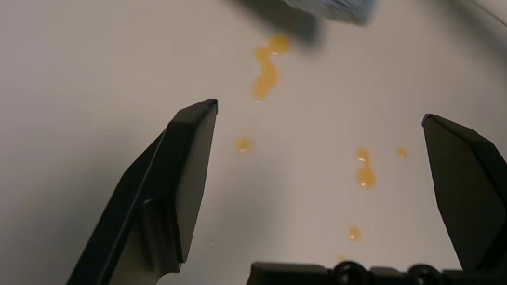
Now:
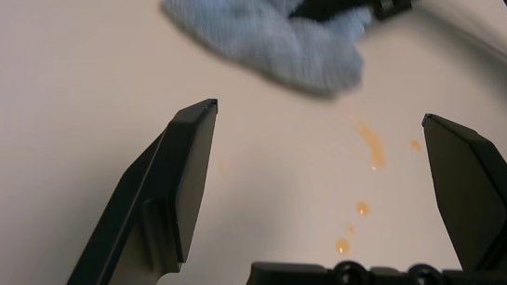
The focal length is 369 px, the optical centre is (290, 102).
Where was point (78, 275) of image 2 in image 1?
on the gripper
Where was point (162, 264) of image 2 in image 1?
on the gripper
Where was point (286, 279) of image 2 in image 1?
on the gripper
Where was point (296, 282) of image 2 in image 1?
on the gripper
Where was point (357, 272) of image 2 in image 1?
on the gripper
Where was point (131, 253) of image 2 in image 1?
on the gripper
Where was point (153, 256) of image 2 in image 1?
on the gripper
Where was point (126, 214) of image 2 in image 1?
on the gripper
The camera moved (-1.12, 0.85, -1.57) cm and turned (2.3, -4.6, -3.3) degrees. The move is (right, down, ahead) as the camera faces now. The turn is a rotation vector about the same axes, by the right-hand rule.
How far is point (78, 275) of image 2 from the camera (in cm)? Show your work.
In image 1: it moves with the camera, so can't triangulate
Depth by eye: about 6.0 cm
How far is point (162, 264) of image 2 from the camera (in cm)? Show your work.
In image 1: it moves with the camera, so can't triangulate
Depth by eye: about 8.5 cm
